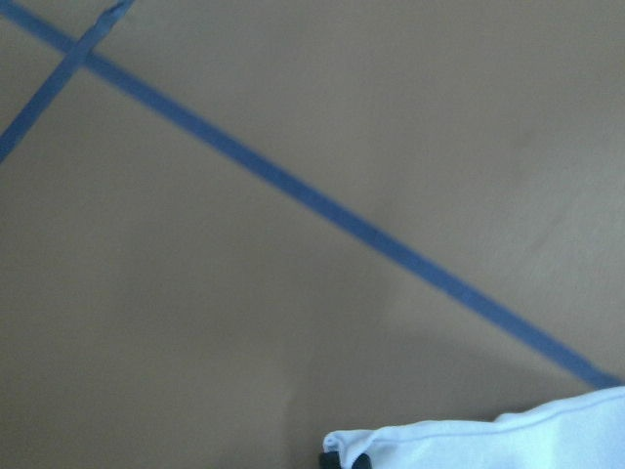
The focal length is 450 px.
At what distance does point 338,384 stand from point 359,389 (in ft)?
0.033

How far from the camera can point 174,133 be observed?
0.231 m

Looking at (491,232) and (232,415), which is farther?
(491,232)

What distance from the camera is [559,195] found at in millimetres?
237

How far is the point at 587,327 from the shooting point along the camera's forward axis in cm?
22.1

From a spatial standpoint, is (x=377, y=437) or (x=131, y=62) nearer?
(x=377, y=437)

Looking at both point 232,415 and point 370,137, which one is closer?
point 232,415

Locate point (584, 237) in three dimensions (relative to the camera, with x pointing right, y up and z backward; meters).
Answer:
(0.139, 0.000, -0.233)

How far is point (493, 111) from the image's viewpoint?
24.6cm

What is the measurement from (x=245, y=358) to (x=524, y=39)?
23.1 cm

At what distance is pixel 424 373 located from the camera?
0.212 meters

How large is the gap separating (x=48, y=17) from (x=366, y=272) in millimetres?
216

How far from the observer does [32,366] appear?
202 millimetres

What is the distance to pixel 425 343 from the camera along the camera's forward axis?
215 mm

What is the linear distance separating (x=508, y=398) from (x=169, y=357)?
0.516ft

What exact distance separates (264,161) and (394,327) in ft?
0.342

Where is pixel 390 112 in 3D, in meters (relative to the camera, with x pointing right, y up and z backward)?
(0.041, 0.066, -0.242)

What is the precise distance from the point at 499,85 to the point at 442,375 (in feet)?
0.520

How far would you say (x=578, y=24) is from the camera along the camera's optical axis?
0.859ft

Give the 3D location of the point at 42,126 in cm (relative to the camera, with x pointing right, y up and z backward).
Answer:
(-13.6, 5.6, -22.7)

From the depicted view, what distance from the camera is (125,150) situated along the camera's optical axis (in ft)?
0.747
